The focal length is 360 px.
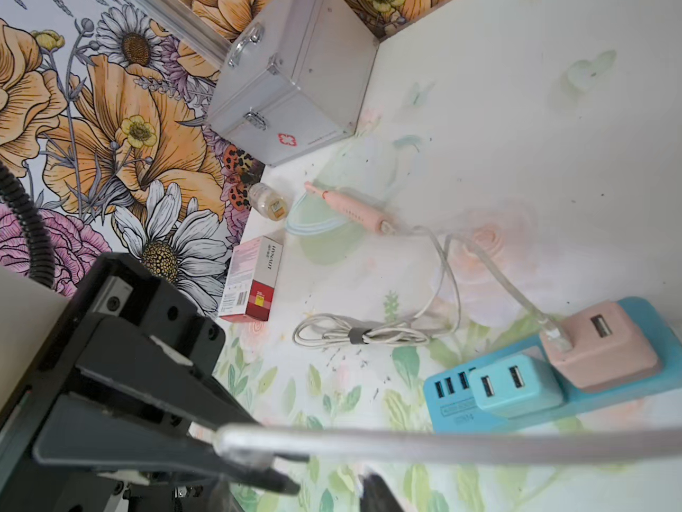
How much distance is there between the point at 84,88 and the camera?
622 mm

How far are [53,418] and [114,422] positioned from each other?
0.019 m

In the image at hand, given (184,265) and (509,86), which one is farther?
(184,265)

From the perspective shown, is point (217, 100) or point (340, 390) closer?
point (340, 390)

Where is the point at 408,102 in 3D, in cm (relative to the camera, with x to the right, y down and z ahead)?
(8.5, -18.9, 51.0)

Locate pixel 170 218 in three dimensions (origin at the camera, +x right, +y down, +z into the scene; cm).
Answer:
(-36.6, -7.3, 72.2)

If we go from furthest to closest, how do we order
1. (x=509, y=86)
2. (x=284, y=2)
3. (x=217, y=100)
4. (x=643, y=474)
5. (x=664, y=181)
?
1. (x=217, y=100)
2. (x=284, y=2)
3. (x=509, y=86)
4. (x=664, y=181)
5. (x=643, y=474)

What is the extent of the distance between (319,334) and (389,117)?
299 millimetres

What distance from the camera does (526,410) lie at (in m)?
0.244

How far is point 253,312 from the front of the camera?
55.7 centimetres

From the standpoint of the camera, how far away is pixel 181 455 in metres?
0.101

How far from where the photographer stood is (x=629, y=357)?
0.213m

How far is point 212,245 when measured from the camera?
781 mm

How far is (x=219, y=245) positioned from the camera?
0.791m

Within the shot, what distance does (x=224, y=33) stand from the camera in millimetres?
732

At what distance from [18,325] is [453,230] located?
1.188ft

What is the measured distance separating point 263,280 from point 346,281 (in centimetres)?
17.0
